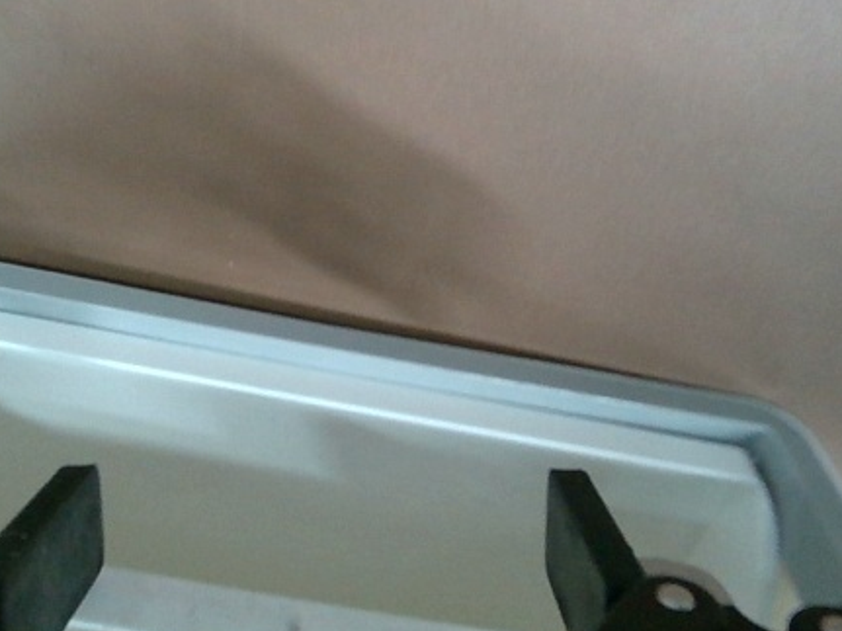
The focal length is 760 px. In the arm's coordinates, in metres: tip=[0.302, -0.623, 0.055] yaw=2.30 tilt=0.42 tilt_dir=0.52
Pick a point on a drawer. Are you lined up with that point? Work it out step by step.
Drawer: pixel (309, 395)
Where the gripper would land: (324, 511)
Offset right in the image ≈ -0.009 m
Offset up in the image ≈ 0.001 m
Image right, in the arm's axes = (cos(yaw), sin(yaw)) = (cos(2.30), sin(2.30)) = (-0.666, 0.746)
Image up, in the arm's axes = (-sin(yaw), cos(yaw)) = (-0.746, -0.666)
Move = offset right · image right + offset up · image up = -0.009 · (-0.666, 0.746) + 0.001 · (-0.746, -0.666) = (0.005, -0.007) m
Goal = tip + move = (0.302, -0.623) + (0.005, -0.007) = (0.307, -0.630) m
Distance to move = √(0.005² + (-0.007)²) = 0.009 m
Lined up (within 0.02 m)? 0.009 < 0.02, so yes
